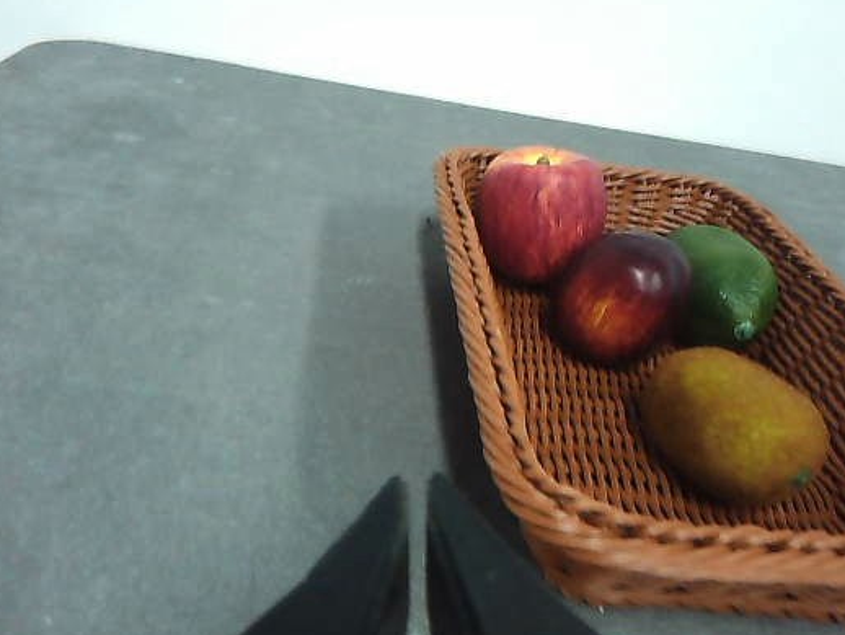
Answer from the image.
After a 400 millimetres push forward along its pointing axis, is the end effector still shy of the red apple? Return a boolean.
false
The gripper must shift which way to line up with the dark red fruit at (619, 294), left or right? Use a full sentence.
To center on the dark red fruit at (619, 294), the arm must translate right.
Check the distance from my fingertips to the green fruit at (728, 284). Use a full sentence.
The green fruit at (728, 284) sits 279 millimetres from the gripper's fingertips.
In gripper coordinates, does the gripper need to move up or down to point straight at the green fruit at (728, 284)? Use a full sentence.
In the gripper's own frame, pointing straight at the green fruit at (728, 284) requires the gripper to move down.
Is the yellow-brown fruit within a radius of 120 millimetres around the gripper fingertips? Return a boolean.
false
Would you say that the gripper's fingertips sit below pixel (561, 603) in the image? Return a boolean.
False.
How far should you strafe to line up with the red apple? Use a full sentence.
Centering the tool tip on the red apple calls for a sideways translation of 60 millimetres right.
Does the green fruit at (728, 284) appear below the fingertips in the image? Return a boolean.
False.
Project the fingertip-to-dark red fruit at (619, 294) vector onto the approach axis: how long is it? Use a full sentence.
In the pointing direction, the distance still to close between the jaws and the dark red fruit at (619, 294) is 208 millimetres.
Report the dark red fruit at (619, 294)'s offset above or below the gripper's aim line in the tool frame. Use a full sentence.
The gripper's vertical error to the dark red fruit at (619, 294), expressed in its own frame, is 34 millimetres down.
